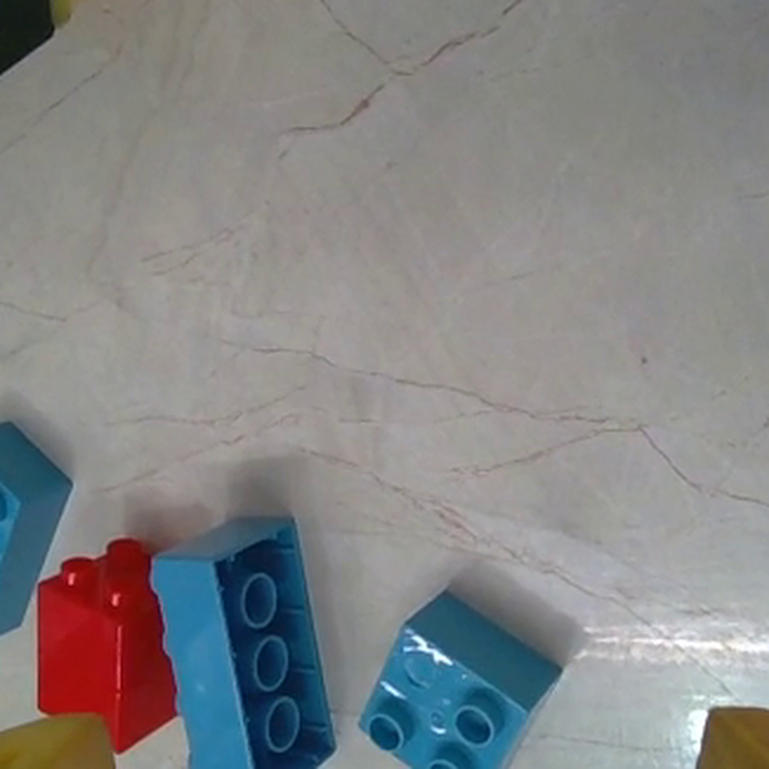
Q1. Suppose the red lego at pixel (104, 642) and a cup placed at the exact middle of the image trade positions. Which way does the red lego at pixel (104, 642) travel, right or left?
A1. Right.

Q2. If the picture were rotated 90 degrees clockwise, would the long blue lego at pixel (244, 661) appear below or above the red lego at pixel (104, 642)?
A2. Below.

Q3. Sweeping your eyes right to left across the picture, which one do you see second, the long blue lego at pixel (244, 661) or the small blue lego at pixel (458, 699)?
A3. The long blue lego.

